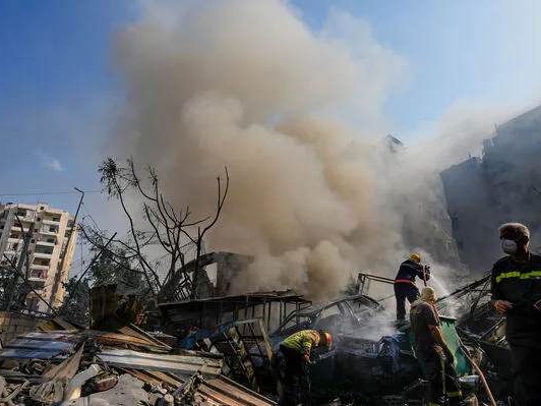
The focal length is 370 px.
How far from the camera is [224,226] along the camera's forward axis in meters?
13.9

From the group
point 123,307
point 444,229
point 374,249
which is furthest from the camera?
point 444,229

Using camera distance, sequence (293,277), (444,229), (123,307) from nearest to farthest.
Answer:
(123,307) < (293,277) < (444,229)

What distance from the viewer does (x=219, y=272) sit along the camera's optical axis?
12816 mm

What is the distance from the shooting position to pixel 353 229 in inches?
546

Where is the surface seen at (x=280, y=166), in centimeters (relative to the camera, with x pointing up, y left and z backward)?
(128, -35, -1296)

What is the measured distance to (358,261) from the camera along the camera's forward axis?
13.8m

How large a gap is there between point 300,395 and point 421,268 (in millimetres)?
3468

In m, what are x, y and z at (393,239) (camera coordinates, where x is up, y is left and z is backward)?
(-1.51, -5.06, -15.03)

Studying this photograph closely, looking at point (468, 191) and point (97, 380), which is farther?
point (468, 191)

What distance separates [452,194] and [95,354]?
81.4ft

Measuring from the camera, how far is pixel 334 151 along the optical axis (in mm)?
14439

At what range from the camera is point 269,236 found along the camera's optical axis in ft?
42.3

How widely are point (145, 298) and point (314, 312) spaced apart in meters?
15.5

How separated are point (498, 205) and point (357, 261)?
1316 cm

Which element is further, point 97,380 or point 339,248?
point 339,248

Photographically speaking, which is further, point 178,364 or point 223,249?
point 223,249

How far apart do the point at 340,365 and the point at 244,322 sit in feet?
5.95

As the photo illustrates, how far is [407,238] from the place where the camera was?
1780 cm

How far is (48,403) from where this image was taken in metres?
2.52

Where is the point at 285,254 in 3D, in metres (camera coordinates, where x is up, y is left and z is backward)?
(-1.75, -0.51, -12.40)

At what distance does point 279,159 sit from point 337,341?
817 centimetres

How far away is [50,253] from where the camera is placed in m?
53.9
